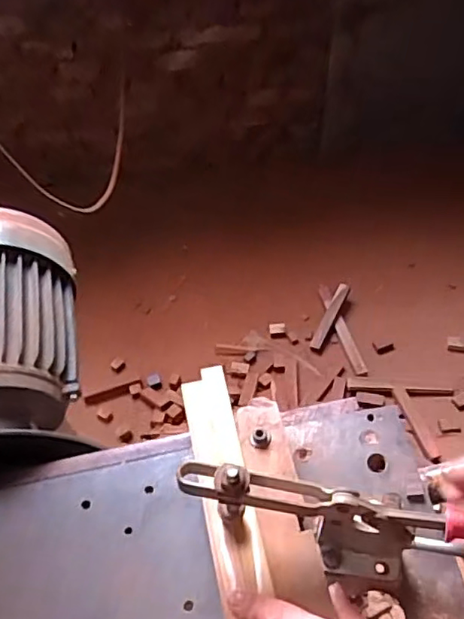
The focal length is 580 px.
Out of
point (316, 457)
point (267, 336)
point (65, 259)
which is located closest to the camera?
point (316, 457)

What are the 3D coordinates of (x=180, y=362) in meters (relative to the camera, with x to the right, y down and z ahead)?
(-0.134, 0.147, 1.591)

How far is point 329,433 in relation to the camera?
0.53m

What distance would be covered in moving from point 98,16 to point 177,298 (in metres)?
0.72

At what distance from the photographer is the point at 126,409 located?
1.45 metres

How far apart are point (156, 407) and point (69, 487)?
3.004 feet

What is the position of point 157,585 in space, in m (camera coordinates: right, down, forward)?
(-0.059, 0.223, 0.461)

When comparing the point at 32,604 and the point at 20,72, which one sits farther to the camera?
the point at 20,72

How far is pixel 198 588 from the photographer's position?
45.6cm

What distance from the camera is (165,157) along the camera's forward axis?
76.82 inches

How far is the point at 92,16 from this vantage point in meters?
1.56

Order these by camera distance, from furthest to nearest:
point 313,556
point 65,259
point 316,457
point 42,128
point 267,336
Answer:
1. point 42,128
2. point 267,336
3. point 65,259
4. point 316,457
5. point 313,556

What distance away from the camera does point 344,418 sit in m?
0.54

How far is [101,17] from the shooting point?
1.56m

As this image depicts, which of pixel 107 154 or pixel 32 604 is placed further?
pixel 107 154

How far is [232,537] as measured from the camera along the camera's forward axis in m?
0.44

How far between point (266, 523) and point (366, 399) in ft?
3.32

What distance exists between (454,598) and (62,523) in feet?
1.08

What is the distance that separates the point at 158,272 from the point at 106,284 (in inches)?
5.90

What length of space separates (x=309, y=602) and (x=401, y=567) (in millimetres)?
93

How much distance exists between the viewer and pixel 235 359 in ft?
4.97

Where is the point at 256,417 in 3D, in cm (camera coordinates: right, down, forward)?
(2.3, 9.5, 50.1)

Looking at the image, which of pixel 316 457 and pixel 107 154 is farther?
pixel 107 154
